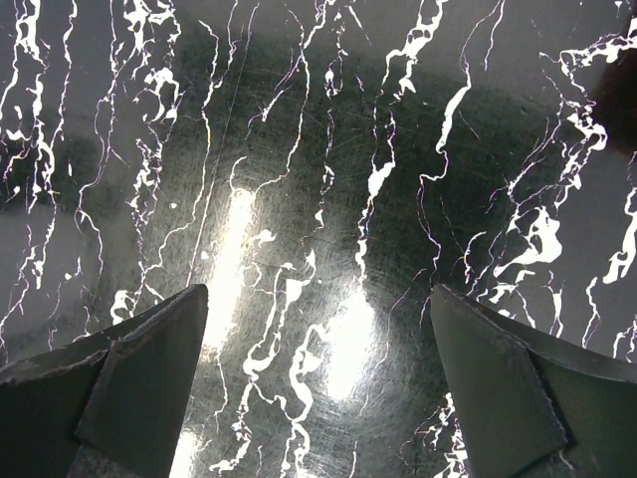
closer: the spot at 404,53 or the spot at 218,263: The spot at 404,53.
the spot at 343,186 distance from viewpoint: 29.7 centimeters.
the spot at 297,198 camera range: 30.4 centimeters.
depth reading for the spot at 291,17: 28.9 centimeters.
depth at the spot at 386,58: 28.0 centimeters.
